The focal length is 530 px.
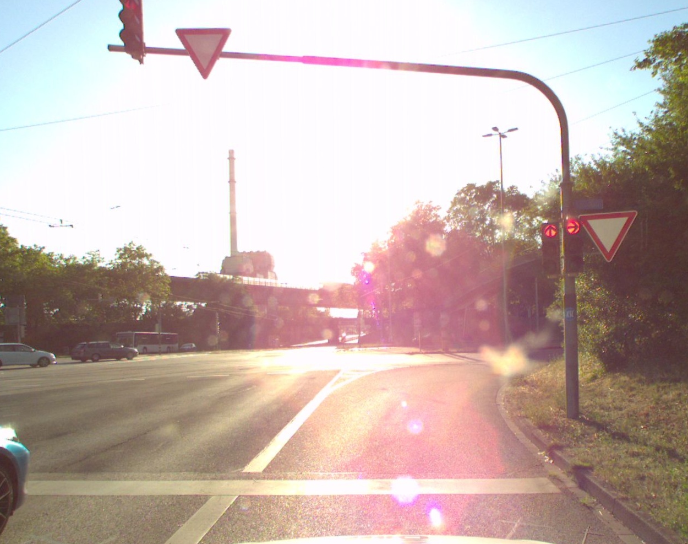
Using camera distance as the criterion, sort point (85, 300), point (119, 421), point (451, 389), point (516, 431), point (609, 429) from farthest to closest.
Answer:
point (85, 300) → point (451, 389) → point (119, 421) → point (516, 431) → point (609, 429)

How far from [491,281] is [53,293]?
5147 cm

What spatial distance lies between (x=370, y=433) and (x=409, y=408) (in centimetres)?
280

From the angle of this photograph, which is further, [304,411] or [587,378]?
[587,378]

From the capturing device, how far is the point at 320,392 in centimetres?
1356

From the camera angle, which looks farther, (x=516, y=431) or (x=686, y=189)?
(x=686, y=189)

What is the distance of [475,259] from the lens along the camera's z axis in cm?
7807

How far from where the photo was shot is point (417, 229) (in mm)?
79831

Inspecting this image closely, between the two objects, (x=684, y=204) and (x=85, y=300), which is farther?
(x=85, y=300)

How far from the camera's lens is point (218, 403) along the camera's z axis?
1196 centimetres

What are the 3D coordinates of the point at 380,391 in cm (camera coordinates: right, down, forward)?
(95, 305, 1344)

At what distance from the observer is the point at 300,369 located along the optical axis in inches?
871

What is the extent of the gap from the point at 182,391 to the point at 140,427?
6.11 metres

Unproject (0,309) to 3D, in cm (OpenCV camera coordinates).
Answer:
(-3802, 446, 6193)

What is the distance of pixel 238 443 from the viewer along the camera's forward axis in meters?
7.35

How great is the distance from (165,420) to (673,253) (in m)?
9.60

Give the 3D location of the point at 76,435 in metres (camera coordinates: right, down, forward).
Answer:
(-4.10, 2.51, 8.28)

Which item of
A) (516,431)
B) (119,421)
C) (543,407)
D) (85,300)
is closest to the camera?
(516,431)

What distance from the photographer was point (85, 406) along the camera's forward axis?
1223 cm

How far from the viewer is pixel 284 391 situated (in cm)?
1406

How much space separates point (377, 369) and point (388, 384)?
626 cm

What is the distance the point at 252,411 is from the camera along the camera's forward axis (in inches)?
416

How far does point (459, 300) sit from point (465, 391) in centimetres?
6092
